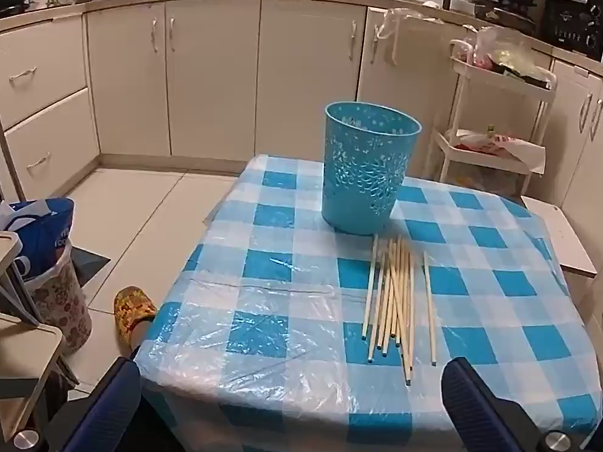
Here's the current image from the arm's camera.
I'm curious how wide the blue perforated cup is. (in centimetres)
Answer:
10.7 cm
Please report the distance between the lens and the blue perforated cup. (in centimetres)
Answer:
42.0 cm
